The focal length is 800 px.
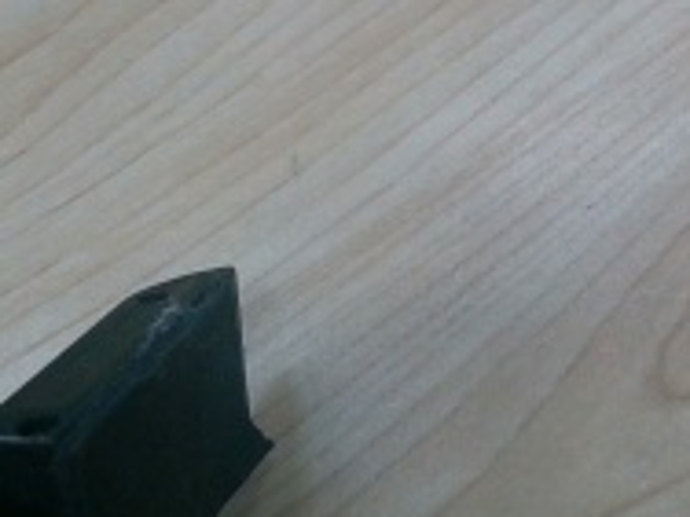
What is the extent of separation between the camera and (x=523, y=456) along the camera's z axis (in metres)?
0.098

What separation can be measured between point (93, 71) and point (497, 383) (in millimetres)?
84

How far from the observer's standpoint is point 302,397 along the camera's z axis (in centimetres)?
10.6

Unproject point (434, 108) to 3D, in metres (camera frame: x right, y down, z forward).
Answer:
(0.014, -0.024, 0.126)

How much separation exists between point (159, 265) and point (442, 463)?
5.0 cm

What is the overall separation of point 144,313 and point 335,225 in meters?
0.042

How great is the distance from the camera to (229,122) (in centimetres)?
13.0

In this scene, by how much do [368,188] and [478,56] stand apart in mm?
31

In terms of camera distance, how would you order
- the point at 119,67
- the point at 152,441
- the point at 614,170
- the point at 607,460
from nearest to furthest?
the point at 152,441, the point at 607,460, the point at 614,170, the point at 119,67

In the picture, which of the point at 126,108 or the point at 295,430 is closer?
the point at 295,430

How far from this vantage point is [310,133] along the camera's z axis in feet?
0.417

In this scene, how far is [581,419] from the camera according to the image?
0.099 metres

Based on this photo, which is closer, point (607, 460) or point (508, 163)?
point (607, 460)

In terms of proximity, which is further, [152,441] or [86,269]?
[86,269]

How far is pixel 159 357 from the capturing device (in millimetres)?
75

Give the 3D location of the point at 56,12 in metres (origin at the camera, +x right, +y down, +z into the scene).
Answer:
(-0.048, -0.042, 0.147)

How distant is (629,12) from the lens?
5.15 inches

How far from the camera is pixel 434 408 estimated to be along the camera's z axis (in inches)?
4.04

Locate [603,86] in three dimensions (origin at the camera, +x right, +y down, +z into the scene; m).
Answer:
(0.041, -0.028, 0.124)

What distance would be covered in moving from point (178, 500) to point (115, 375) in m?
0.014

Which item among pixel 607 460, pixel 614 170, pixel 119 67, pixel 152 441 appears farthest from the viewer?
pixel 119 67

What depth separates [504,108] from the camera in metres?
0.124

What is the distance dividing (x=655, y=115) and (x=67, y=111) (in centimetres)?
9.2
